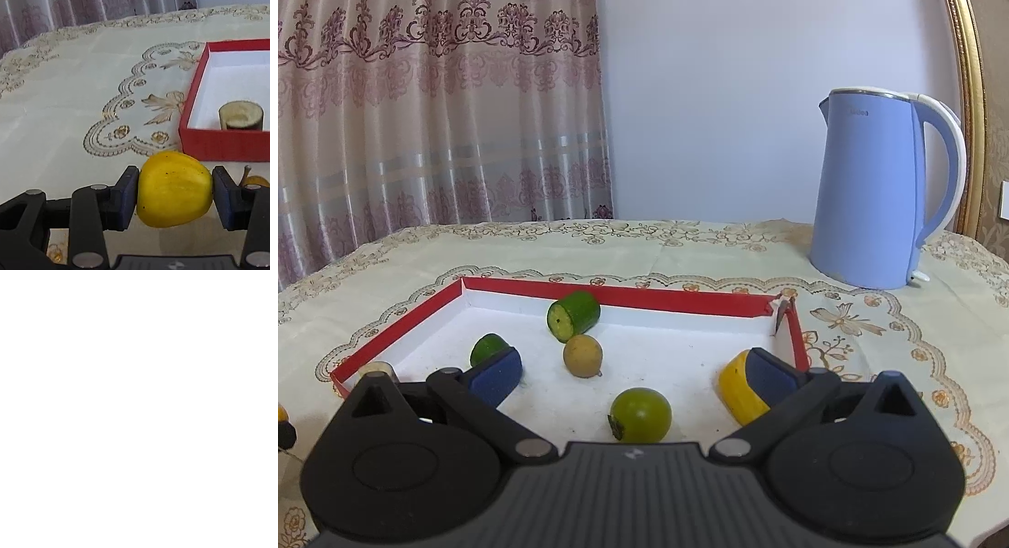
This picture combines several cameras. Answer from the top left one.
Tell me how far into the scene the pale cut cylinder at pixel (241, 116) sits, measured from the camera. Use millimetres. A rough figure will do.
228 mm
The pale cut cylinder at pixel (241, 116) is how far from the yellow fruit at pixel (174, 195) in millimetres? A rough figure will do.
116 mm
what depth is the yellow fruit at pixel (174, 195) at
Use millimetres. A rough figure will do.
129 mm
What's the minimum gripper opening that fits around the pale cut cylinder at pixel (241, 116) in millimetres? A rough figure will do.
35 mm
